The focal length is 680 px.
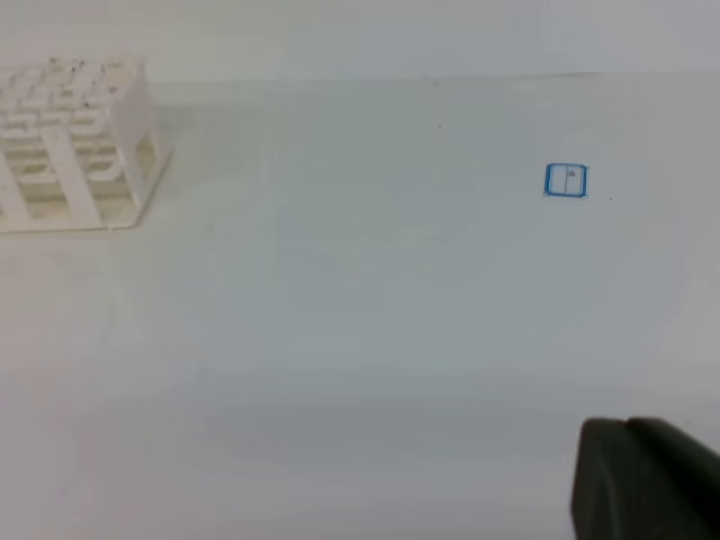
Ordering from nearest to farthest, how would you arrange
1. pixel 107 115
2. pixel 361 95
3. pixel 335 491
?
pixel 335 491, pixel 107 115, pixel 361 95

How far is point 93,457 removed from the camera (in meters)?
0.34

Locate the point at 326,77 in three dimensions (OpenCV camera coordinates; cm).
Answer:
(-1.9, -19.6, 63.2)

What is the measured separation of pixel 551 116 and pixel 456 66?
0.11 meters

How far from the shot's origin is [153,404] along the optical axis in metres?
0.36

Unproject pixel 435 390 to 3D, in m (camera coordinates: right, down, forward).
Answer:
(0.047, 0.053, 0.361)

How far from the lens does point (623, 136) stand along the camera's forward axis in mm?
542

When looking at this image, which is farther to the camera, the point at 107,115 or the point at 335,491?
the point at 107,115

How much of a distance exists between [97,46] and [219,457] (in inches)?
17.50

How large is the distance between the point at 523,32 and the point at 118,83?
1.146ft

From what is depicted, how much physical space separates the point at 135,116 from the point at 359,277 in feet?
0.64

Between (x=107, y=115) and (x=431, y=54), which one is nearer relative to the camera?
(x=107, y=115)

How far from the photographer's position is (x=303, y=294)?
1.378 ft

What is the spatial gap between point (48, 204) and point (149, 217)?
69 millimetres

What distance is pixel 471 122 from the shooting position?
0.57 m

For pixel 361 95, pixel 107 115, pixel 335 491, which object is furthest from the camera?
pixel 361 95

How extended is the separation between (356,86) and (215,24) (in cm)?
13.4

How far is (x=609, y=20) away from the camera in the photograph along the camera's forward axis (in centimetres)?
59.6

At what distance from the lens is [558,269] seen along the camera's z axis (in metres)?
0.43

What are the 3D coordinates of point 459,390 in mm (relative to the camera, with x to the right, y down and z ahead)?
(59, 53, 361)

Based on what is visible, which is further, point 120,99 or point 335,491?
point 120,99

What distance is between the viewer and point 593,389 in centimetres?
35.9

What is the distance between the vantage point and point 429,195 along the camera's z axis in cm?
49.5
